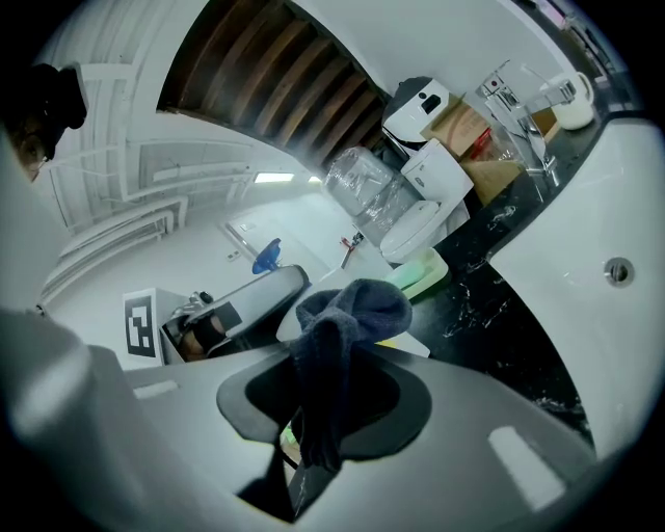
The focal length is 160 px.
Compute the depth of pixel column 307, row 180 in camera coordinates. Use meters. 4.1 meters.
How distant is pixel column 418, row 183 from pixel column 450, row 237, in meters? 0.8 meters.
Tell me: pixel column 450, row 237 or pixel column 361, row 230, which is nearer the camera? Pixel column 450, row 237.
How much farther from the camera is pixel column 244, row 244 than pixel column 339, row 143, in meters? 0.3 meters.
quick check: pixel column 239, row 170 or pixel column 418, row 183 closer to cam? Pixel column 418, row 183.
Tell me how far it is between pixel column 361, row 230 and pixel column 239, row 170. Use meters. 2.1 meters.
